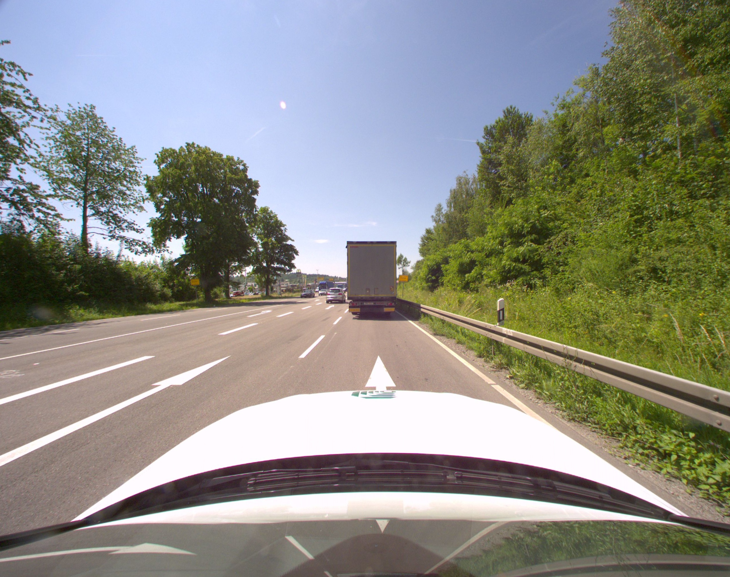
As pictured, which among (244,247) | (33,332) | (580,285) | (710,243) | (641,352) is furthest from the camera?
(244,247)

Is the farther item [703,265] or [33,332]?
[33,332]

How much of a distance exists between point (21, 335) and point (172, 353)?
8452mm

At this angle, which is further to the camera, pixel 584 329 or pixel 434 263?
pixel 434 263

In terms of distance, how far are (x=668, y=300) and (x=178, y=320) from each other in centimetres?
1833

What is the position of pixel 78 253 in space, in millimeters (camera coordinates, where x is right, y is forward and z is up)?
(-21892, 20487, 2496)

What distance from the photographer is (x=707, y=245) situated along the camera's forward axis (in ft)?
21.6

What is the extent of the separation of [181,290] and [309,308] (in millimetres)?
23364

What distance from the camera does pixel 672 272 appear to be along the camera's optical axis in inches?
250

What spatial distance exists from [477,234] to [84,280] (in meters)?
30.8

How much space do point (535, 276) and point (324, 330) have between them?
386 inches

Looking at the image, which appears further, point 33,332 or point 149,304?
point 149,304

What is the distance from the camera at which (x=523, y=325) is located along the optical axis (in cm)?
825

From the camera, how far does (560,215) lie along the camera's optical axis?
14.4 meters

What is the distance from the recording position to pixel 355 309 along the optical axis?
1404 cm

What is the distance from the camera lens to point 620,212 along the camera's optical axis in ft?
31.1

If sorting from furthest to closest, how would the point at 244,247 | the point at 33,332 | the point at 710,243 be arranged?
the point at 244,247 > the point at 33,332 > the point at 710,243

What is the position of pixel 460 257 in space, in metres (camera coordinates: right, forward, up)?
(6.82, 20.66, 2.22)

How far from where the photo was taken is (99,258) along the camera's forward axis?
2243cm

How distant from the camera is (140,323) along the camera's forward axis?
13.1 metres

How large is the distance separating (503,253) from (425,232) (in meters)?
44.4

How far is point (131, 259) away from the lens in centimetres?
2889

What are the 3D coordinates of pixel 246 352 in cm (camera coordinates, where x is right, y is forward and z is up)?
(-308, 678, -159)
